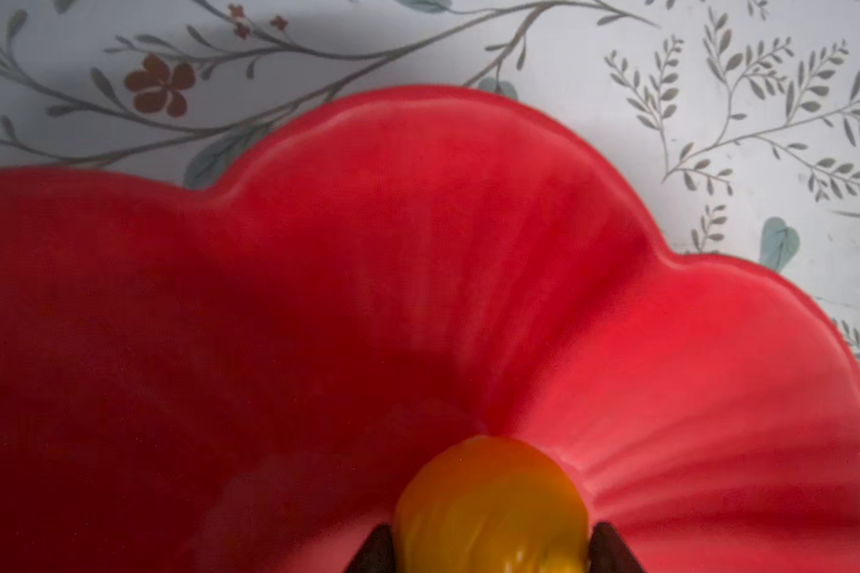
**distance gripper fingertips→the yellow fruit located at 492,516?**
The fingertips are 21 millimeters from the yellow fruit located at 492,516.

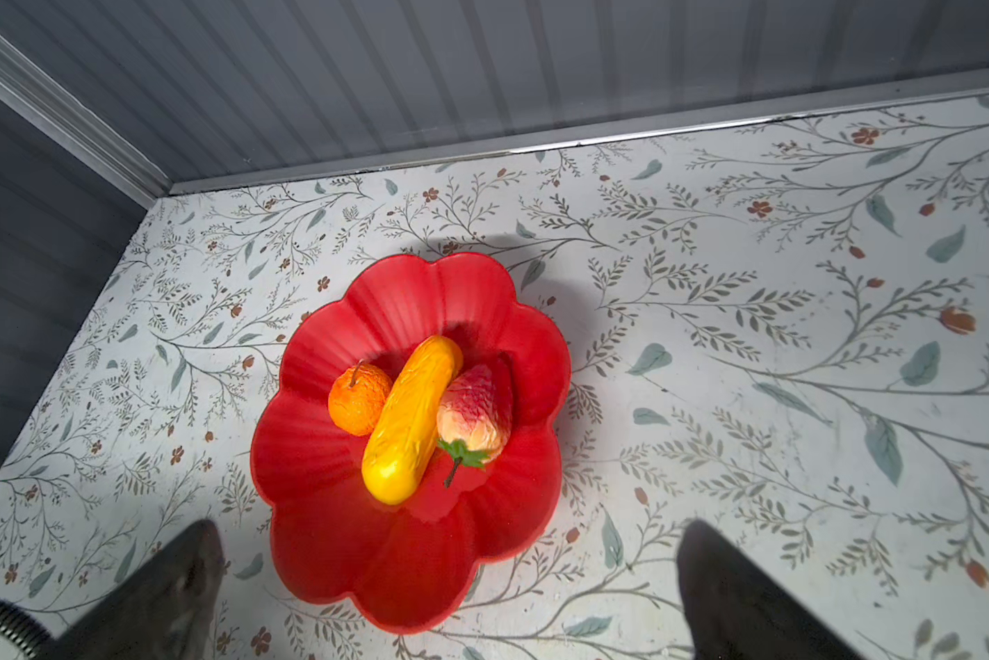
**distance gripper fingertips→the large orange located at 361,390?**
The fingertips are 287 millimeters from the large orange located at 361,390.

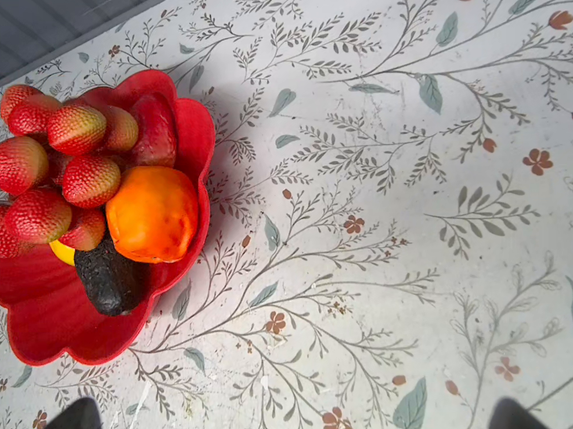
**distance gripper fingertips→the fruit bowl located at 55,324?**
The fingertips are 331 millimeters from the fruit bowl located at 55,324.

